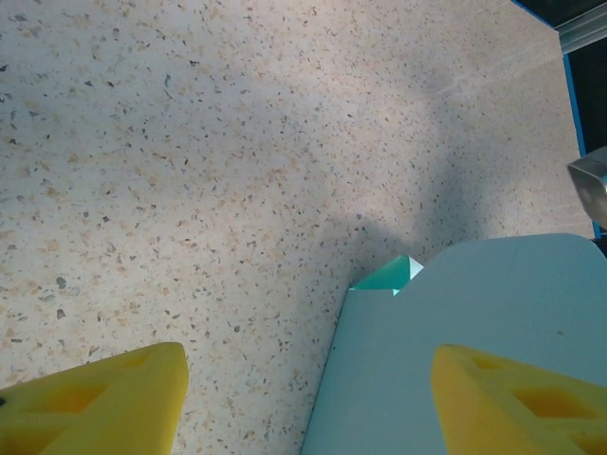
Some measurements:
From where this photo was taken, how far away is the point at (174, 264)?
Around 169 mm.
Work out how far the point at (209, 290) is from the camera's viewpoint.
That's 178 mm.
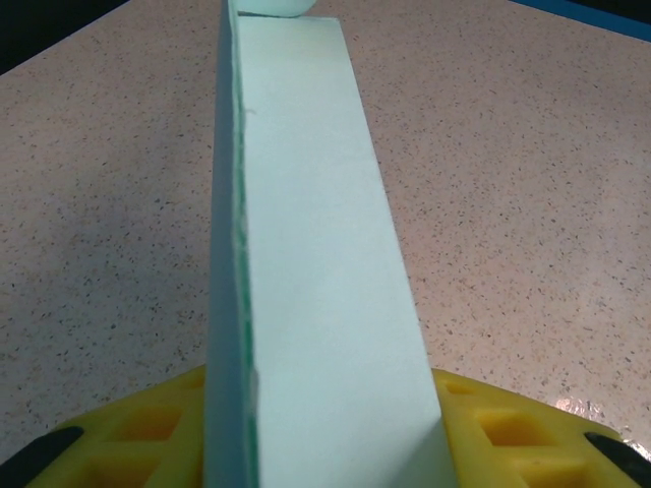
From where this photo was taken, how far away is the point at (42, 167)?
Around 347 mm.
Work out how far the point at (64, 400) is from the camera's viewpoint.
That's 247 mm.
